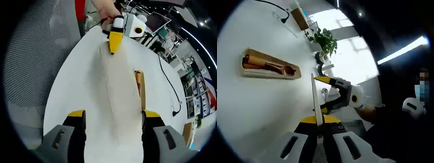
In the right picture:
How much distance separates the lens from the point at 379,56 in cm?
204.4

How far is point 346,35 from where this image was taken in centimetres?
244.0

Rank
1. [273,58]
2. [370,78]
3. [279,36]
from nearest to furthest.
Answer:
[273,58] → [279,36] → [370,78]

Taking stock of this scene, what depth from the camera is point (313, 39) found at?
744 millimetres

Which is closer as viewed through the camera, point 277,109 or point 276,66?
point 277,109

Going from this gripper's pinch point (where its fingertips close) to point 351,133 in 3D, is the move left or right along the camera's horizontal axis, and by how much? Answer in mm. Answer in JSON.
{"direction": "right", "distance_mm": 30}

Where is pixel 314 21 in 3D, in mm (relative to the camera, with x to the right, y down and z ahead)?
(-443, -3214, 2735)

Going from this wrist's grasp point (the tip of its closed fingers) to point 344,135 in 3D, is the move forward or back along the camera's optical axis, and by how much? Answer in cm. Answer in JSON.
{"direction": "back", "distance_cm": 7.3}

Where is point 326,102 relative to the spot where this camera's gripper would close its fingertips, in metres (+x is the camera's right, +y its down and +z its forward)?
(0.013, 0.021, 0.114)

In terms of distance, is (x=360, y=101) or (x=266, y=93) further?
(x=360, y=101)

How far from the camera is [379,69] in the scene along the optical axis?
220.6cm

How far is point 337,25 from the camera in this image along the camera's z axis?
8.544 ft

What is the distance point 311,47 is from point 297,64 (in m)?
0.634

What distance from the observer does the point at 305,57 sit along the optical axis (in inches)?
20.75

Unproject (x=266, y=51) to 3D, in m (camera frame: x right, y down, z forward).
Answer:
(-0.164, -0.090, 0.146)

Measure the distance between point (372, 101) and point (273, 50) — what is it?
3.210m

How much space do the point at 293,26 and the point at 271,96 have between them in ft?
1.902

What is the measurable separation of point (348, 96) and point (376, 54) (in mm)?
3092

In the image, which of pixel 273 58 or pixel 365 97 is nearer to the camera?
pixel 273 58

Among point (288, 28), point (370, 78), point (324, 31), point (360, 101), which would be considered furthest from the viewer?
point (370, 78)

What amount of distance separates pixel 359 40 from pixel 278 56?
3260mm

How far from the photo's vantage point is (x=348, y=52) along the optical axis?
2.467 meters

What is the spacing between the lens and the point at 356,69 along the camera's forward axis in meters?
2.415

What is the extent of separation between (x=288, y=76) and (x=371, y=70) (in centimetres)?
294.1

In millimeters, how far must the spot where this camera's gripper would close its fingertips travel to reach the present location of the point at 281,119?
111

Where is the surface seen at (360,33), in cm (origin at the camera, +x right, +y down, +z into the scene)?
(166.9, -216.2, 232.6)

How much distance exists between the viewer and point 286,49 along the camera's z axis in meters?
0.260
